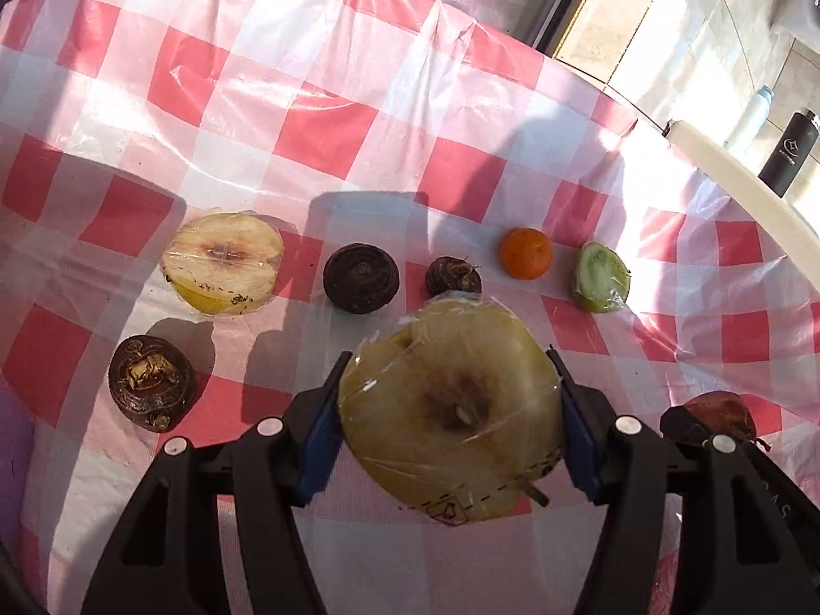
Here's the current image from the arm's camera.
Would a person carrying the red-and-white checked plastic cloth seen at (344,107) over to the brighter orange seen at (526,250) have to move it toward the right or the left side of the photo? Right
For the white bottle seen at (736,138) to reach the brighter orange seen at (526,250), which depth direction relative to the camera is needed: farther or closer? Closer
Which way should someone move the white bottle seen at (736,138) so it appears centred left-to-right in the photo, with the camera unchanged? Left
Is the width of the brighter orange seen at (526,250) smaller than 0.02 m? Nope
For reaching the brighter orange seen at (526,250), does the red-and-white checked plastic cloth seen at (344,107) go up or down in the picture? Down
